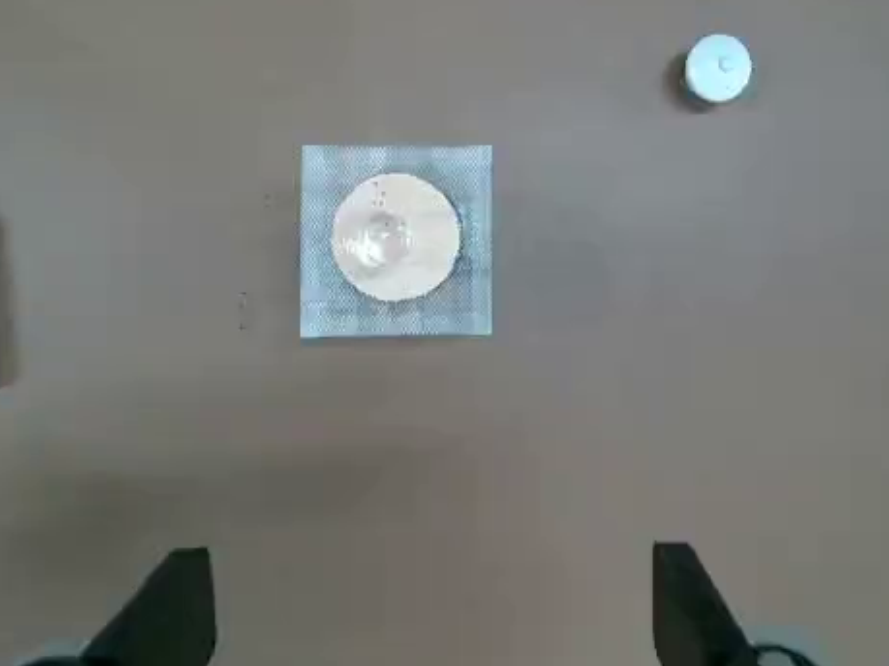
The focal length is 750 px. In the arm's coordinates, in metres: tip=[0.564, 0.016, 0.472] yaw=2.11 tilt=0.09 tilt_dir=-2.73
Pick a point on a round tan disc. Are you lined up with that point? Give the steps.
Round tan disc: pixel (394, 227)
Going straight down, the gripper lands at: (466, 339)
Offset right in the picture ~ -0.044 m
Offset up in the picture ~ 0.086 m
Picture right, in the arm's axes = (cos(yaw), sin(yaw)) = (cos(2.11), sin(2.11)) = (-0.513, 0.858)
Picture up, in the arm's axes = (-sin(yaw), cos(yaw)) = (-0.858, -0.513)
Move = offset right * picture right + offset up * picture up = -0.044 * (-0.513, 0.858) + 0.086 * (-0.858, -0.513) = (-0.051, -0.082) m
Goal = tip + move = (0.564, 0.016) + (-0.051, -0.082) = (0.513, -0.066) m
Distance to move = sqrt((-0.051)**2 + (-0.082)**2) = 0.097 m
Lined up (within 0.02 m)? 0.097 >= 0.02, so no
